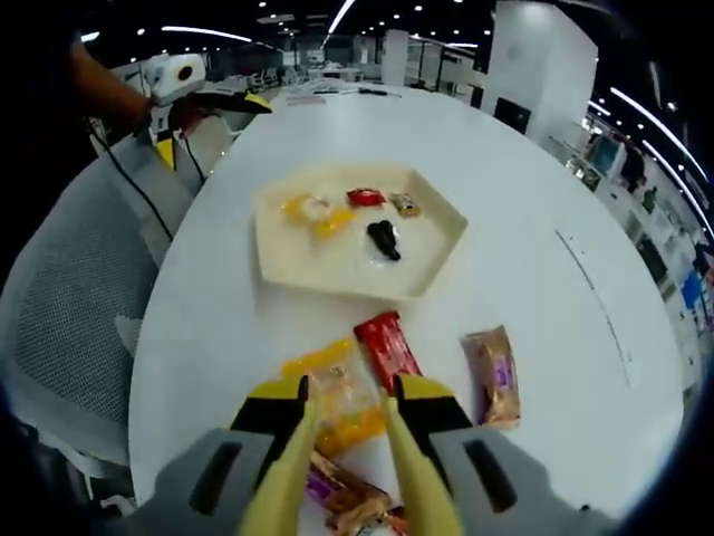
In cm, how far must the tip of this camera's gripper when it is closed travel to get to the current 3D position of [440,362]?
6.5

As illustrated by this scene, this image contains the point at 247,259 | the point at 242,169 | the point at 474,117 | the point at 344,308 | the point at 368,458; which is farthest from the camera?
the point at 474,117

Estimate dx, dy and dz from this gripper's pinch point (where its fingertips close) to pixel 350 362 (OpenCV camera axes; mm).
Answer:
(-13, 6, 27)

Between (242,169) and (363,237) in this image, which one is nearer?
(363,237)

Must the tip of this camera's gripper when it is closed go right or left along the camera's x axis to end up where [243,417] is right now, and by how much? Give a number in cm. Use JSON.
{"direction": "left", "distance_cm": 4.9}

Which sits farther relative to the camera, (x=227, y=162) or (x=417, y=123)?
(x=417, y=123)

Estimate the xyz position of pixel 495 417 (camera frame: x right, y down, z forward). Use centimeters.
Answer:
(10.0, 10.0, 11.8)

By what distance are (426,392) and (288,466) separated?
61 mm

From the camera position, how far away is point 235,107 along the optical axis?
0.834ft

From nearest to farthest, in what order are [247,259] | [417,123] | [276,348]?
[276,348]
[247,259]
[417,123]

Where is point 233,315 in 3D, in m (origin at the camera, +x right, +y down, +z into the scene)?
(-0.101, 0.036, 0.178)

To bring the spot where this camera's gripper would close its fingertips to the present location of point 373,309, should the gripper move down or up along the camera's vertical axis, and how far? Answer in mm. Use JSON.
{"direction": "up", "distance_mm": 26}

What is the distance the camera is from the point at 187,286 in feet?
0.634

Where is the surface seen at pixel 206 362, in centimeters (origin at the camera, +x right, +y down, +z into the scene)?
(-11.5, 7.0, 15.0)

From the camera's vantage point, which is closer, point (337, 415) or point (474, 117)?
point (337, 415)

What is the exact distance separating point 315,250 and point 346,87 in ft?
3.893

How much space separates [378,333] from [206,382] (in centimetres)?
13.8

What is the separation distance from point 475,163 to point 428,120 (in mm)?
327

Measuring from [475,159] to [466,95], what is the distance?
5.980 m

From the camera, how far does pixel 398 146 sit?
40.7 centimetres

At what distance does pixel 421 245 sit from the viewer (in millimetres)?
226

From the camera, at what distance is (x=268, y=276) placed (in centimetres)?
17.2

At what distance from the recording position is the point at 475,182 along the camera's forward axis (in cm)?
34.1

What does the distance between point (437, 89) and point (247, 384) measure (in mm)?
6793

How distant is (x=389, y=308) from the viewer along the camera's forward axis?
188mm

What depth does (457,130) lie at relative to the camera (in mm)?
561

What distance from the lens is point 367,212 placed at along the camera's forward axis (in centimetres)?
25.5
